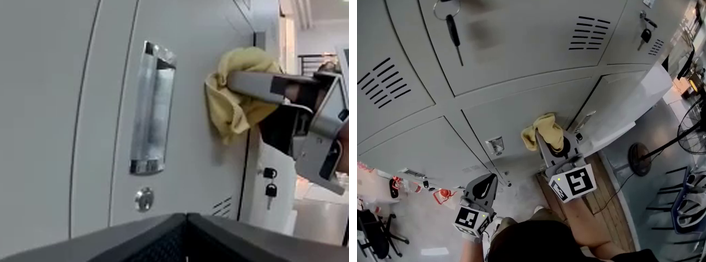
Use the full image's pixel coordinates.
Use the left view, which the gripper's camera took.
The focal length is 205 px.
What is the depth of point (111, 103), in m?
0.136
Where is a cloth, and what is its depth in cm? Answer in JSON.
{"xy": [233, 90], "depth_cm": 24.6}
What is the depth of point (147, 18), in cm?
15.8
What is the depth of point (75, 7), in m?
0.108
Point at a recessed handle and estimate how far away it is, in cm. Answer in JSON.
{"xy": [152, 127], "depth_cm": 17.0}
